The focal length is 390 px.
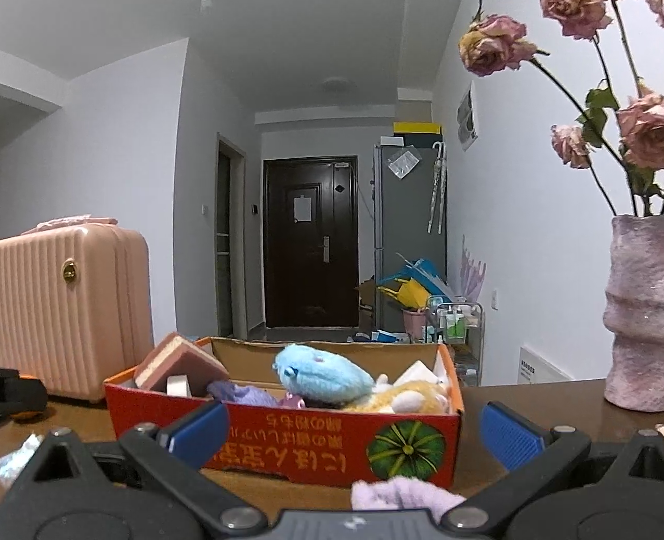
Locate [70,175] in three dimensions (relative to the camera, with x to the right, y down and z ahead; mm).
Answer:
(-2246, -878, 2717)

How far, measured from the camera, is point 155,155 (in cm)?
264.6

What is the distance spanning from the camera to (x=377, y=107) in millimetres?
4393

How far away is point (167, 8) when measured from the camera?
212.2 cm

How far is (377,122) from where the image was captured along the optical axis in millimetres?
4588

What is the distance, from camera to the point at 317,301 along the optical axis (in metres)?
4.859

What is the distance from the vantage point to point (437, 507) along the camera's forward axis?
6.79 inches

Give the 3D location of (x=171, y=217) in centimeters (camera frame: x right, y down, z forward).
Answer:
(-117.0, -40.5, 265.4)

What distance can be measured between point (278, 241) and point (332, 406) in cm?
463.2

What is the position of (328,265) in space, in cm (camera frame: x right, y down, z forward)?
(-3.9, -6.1, 482.4)

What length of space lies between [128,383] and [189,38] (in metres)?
3.177

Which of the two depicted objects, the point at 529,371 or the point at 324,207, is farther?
the point at 324,207

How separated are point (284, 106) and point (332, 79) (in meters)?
0.892

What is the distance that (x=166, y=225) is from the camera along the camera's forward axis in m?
2.660

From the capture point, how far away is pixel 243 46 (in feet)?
9.411

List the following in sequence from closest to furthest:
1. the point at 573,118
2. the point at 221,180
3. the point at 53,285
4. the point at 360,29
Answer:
the point at 53,285 < the point at 573,118 < the point at 360,29 < the point at 221,180

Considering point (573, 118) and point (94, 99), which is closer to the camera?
point (573, 118)

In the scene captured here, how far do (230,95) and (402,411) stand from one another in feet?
13.377

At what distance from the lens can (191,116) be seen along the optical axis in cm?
284.9

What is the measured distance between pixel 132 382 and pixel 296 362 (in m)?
0.192

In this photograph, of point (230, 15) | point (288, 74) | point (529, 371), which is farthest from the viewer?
point (288, 74)

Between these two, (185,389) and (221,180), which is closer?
(185,389)

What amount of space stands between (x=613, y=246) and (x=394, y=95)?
13.646 ft
